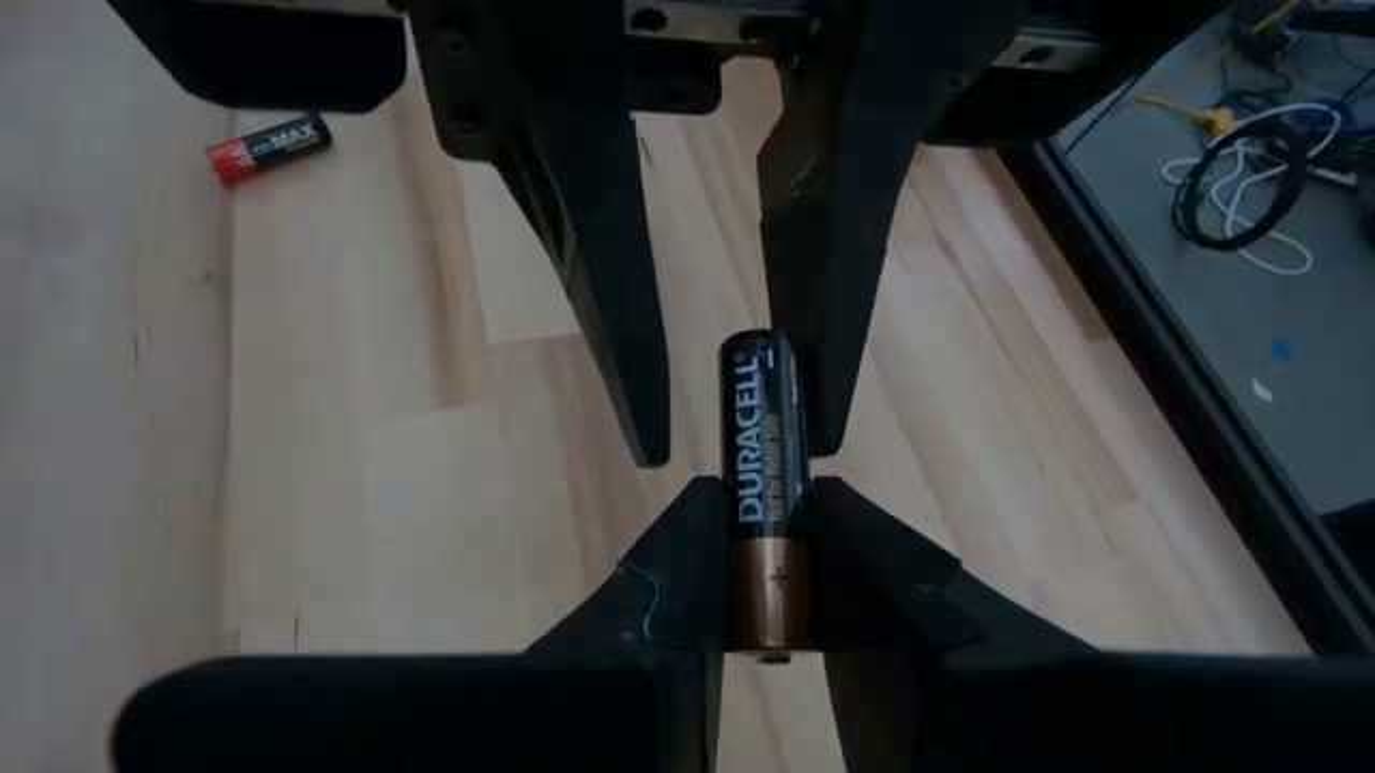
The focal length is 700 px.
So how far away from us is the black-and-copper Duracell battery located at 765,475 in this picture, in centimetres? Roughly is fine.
The depth is 10 centimeters.
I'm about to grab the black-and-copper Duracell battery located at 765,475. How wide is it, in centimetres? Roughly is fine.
About 1 centimeter.
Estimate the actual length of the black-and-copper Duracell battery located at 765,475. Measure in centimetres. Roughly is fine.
About 5 centimeters.
